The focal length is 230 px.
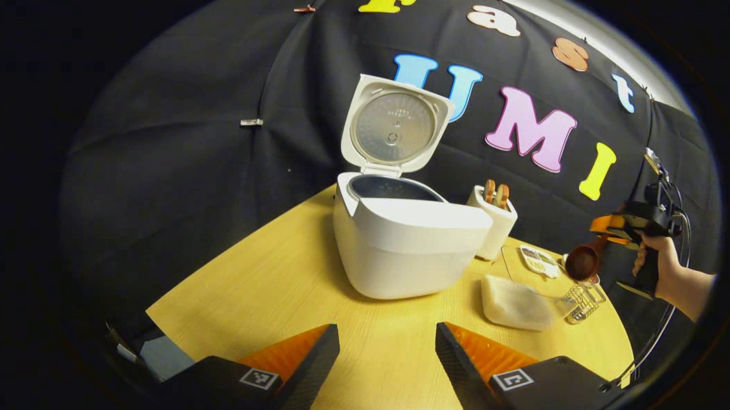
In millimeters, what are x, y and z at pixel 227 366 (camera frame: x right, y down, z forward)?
(-71, 84, 63)

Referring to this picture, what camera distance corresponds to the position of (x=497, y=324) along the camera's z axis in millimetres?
309

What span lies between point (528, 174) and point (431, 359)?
0.78 m

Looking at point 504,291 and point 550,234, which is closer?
point 504,291

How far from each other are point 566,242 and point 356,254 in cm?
94.0

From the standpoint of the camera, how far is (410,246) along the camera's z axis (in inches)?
10.68

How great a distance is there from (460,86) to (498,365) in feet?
2.82

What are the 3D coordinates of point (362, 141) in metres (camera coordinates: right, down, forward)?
(-0.008, -0.162, 0.479)

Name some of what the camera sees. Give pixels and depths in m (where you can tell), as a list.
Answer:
- yellow desk [273,285]: 0.330 m
- white toaster [495,219]
- wire chopstick holder [584,301]
- rice cooker [412,243]: 0.270 m

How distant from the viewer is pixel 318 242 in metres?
0.48

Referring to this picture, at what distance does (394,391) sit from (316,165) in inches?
32.47

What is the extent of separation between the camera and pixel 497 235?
489 millimetres

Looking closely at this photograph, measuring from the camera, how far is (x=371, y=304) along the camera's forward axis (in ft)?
1.09

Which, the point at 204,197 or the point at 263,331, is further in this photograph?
the point at 204,197

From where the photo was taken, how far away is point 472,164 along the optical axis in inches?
28.73

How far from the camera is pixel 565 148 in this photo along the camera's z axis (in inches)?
22.24

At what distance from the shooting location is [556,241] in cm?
67.4

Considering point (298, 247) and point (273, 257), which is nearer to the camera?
point (273, 257)
